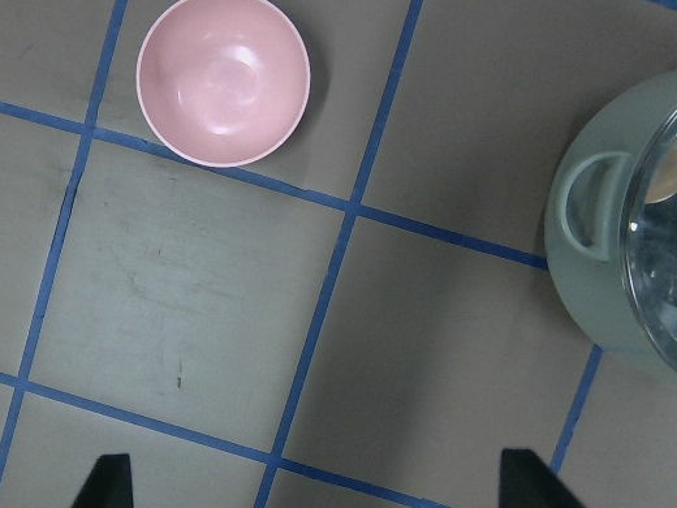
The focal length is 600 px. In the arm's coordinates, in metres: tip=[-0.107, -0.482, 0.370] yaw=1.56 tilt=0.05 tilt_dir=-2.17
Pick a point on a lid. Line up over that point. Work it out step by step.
Lid: at (655, 298)
Going straight down, the gripper lands at: (296, 282)
Offset right in the picture ≈ 0.240 m
Offset up in the picture ≈ 0.004 m
Picture right, in the arm's axes = (cos(yaw), sin(yaw)) = (cos(1.56), sin(1.56)) = (0.011, 1.000)
Picture up, in the arm's axes = (-sin(yaw), cos(yaw)) = (-1.000, 0.011)
Move = offset right × picture right + offset up × picture up = 0.240 × (0.011, 1.000) + 0.004 × (-1.000, 0.011) = (-0.001, 0.240) m
New position = tip + move = (-0.107, -0.482) + (-0.001, 0.240) = (-0.108, -0.242) m
Distance to move = √((-0.001)² + 0.240²) = 0.240 m
Lined up to begin with (within 0.02 m)? 0.240 ≥ 0.02, so no
